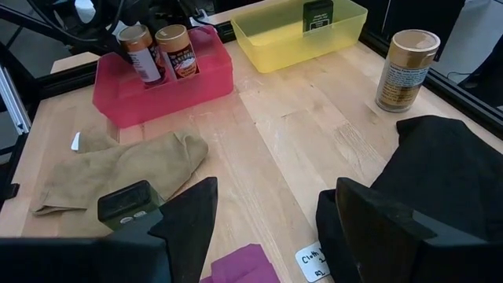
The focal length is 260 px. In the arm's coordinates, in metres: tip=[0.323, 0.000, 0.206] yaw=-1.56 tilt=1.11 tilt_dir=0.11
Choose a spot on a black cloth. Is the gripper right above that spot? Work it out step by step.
Black cloth: pixel (440, 168)
Where the gripper would land: below the image
Error right in the image ≈ 0.174 m
Error up in the image ≈ 0.117 m
Image right, in the arm's axes = (cos(yaw), sin(yaw)) = (cos(-1.56), sin(-1.56)) = (0.011, -1.000)
Image up, in the arm's axes = (-sin(yaw), cos(yaw)) = (1.000, 0.011)
Move = error right × image right + error up × image up = 0.174 × (0.011, -1.000) + 0.117 × (1.000, 0.011) = (0.119, -0.173) m
Goal = tip + move = (0.323, 0.000) + (0.119, -0.173) = (0.442, -0.173) m
Length of the move = √(0.119² + (-0.173)²) = 0.210 m
Lined up (within 0.02 m)? 0.210 ≥ 0.02, so no
